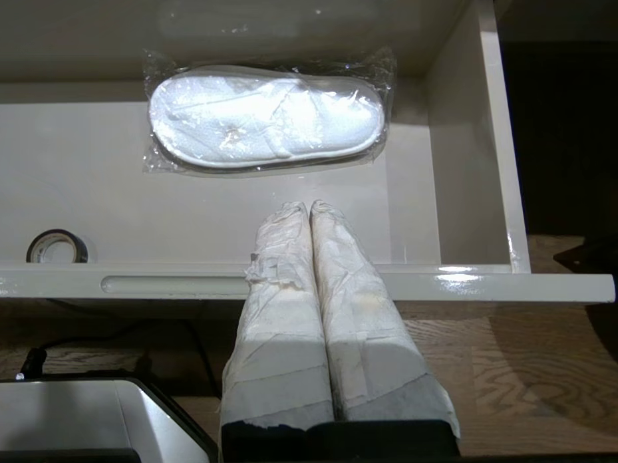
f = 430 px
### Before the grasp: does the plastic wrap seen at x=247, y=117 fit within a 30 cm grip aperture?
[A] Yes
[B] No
A

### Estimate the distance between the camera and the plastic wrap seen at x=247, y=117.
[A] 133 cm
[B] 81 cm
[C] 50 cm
C

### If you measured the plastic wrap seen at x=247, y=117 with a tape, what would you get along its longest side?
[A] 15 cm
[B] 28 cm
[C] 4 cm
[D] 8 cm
B

